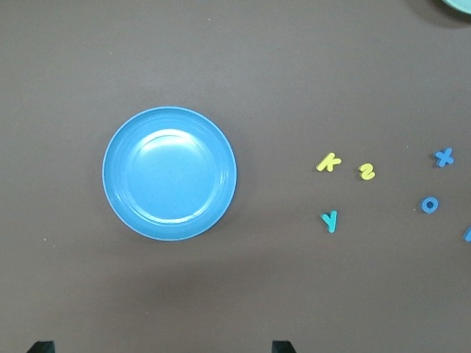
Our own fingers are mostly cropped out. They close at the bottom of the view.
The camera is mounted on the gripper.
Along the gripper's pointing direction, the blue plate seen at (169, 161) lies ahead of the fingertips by 0.400 metres.
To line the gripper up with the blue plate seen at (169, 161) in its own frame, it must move 0.102 metres up.
